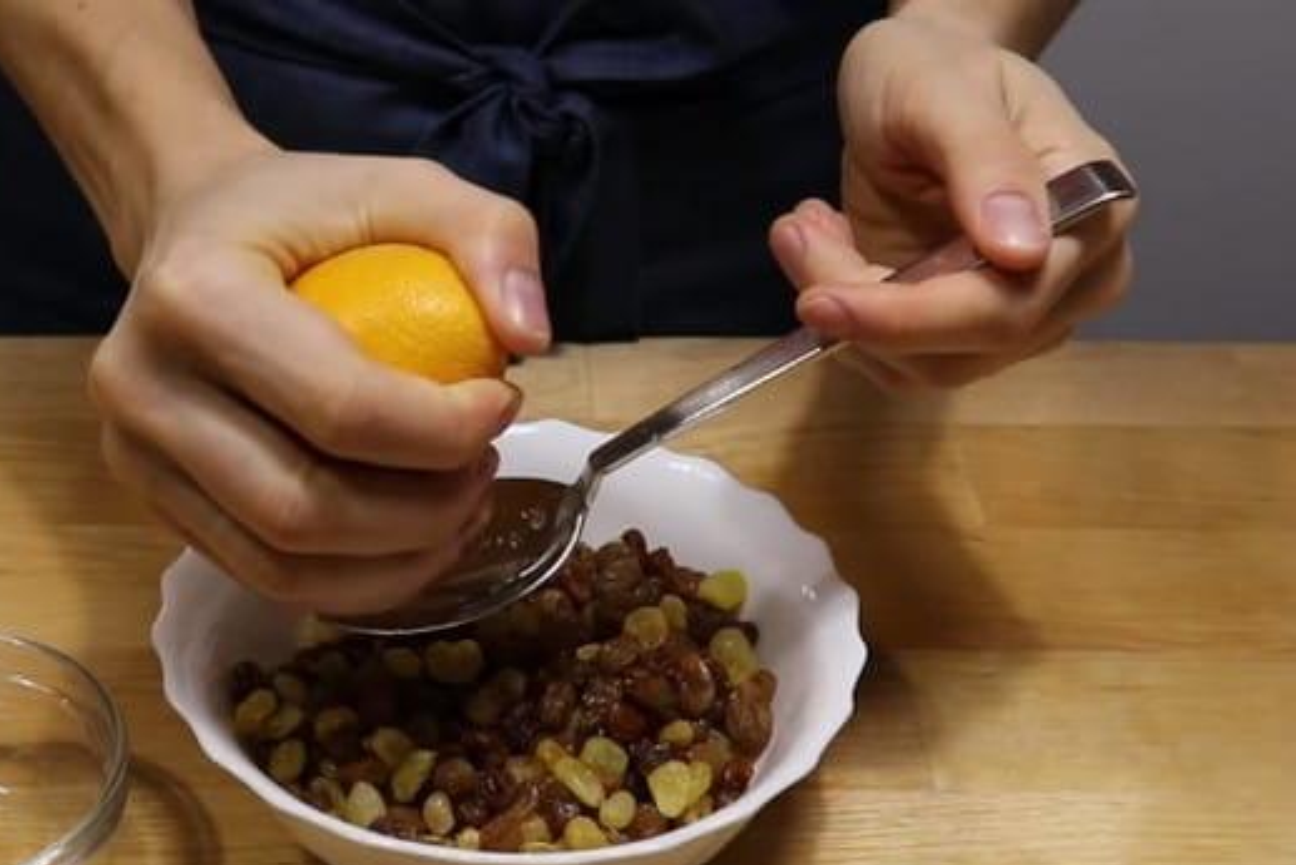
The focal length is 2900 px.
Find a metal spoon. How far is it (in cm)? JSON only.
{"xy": [565, 507], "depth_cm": 66.7}
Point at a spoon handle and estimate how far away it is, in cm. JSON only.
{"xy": [813, 347], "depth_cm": 61.2}
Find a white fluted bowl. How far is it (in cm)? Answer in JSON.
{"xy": [670, 522], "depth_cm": 69.1}
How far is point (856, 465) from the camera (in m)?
0.759
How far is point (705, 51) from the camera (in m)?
0.783
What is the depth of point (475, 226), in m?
0.575
